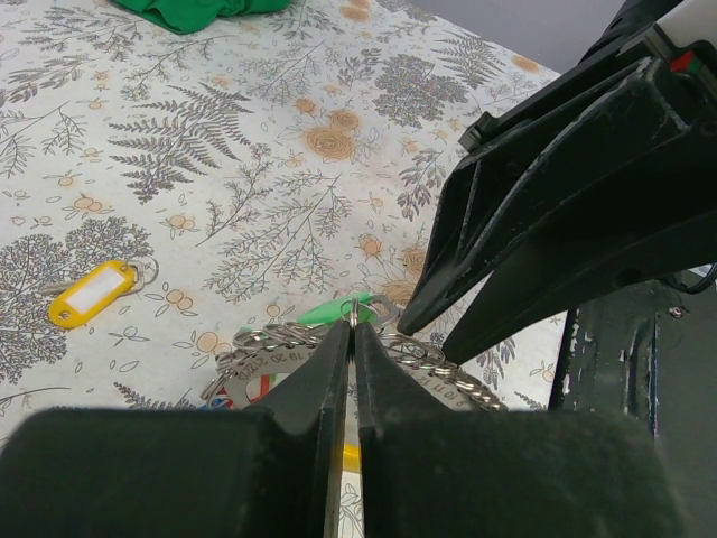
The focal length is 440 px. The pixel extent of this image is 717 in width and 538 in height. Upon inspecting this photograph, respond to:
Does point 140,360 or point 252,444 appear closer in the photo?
point 252,444

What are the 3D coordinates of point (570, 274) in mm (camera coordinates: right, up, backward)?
(75, 0, -156)

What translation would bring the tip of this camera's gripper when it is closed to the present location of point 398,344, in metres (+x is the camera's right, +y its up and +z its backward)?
(0.018, -0.008, -0.017)

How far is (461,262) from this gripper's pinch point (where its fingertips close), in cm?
5.3

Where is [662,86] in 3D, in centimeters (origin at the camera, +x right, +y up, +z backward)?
(8.0, 5.0, -11.4)

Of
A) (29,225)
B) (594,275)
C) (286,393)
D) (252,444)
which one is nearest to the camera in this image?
(252,444)

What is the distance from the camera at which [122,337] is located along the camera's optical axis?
0.769 feet

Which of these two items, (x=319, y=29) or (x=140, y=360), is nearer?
(x=140, y=360)

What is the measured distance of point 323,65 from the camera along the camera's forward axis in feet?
1.500

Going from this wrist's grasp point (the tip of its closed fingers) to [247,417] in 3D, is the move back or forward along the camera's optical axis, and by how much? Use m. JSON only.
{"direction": "back", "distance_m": 0.115}

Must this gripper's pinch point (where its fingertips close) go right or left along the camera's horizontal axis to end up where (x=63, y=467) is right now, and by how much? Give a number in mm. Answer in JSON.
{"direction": "left", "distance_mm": 18}

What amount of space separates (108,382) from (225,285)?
0.083 metres

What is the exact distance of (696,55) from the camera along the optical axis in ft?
0.394

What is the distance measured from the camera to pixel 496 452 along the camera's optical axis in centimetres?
3.2

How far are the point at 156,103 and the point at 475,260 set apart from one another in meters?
0.320

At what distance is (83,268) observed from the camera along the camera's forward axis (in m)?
0.253

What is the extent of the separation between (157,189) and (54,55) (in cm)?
18.4

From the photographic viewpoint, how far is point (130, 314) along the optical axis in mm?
243

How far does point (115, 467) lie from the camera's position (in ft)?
0.103

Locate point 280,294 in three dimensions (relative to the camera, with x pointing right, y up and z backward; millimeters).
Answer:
(-51, -12, -275)

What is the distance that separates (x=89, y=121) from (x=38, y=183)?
2.85 inches

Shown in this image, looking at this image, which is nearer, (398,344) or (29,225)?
(398,344)

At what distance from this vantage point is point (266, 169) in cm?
34.1

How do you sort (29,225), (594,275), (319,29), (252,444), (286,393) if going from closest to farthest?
(252,444) → (286,393) → (594,275) → (29,225) → (319,29)

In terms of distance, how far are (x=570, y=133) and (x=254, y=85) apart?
347 millimetres

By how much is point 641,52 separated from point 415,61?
1.418 feet

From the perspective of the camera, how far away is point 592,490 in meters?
0.031
